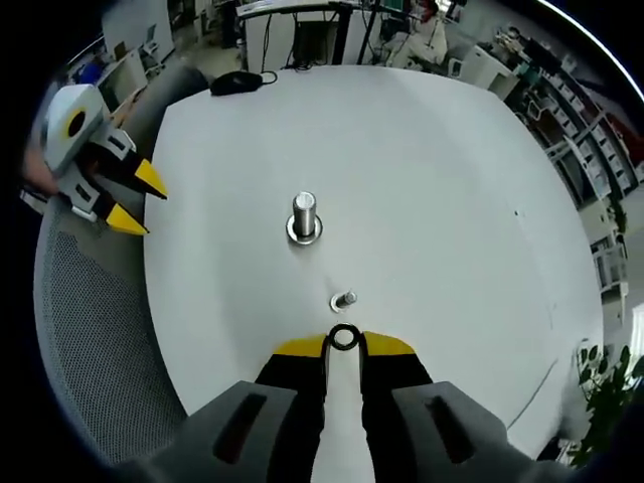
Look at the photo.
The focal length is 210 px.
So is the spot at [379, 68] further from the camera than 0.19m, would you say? yes
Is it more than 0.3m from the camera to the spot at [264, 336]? no
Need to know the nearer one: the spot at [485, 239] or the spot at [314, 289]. the spot at [314, 289]
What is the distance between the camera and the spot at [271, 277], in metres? around 0.209m
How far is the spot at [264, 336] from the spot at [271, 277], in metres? around 0.062m
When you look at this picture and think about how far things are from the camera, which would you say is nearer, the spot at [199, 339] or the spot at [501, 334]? the spot at [199, 339]
